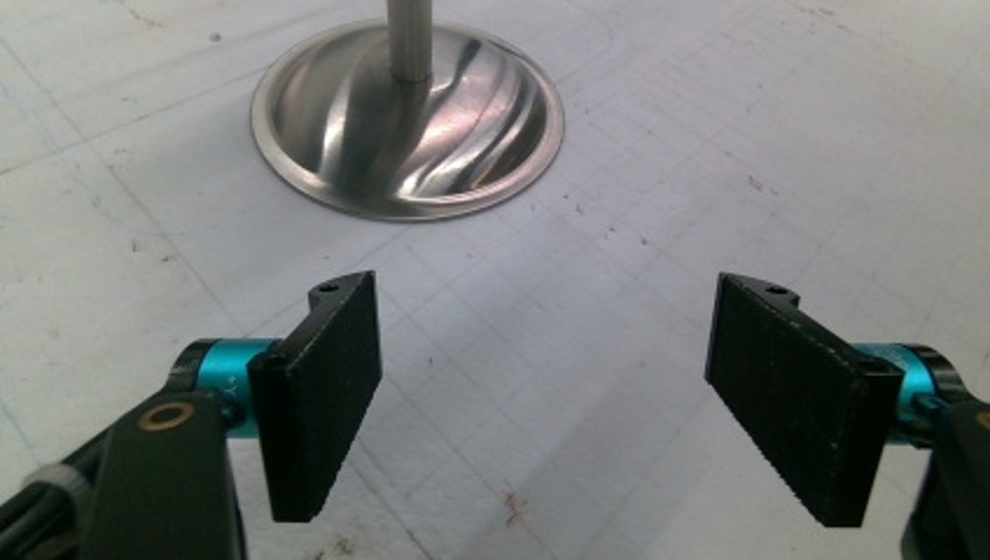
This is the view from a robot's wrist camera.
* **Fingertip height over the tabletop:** 66 millimeters
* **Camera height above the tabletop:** 163 millimeters
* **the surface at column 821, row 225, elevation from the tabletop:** 0 millimeters
